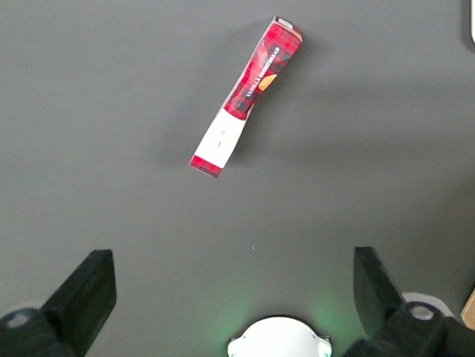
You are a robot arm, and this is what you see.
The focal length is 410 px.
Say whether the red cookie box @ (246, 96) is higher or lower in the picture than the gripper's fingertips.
higher

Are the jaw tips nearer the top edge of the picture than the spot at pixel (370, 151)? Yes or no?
no

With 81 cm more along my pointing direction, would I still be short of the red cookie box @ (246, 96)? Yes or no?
no

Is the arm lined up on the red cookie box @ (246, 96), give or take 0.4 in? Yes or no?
no

